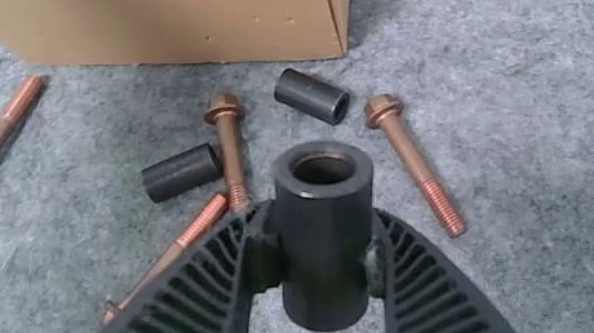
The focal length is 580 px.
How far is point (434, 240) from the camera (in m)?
0.262
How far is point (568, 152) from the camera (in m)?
0.272
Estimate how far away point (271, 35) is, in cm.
29.5
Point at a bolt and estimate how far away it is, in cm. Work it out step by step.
Position in the image: (384, 111)
Endpoints: (376, 96), (440, 223)
Span in pixels = √((440 - 376)² + (223 - 96)²) = 142 px
True span ≈ 6.7 cm
Depth = focal length × true span / span in pixels = 580 × 6.7 / 142 = 27.4 cm
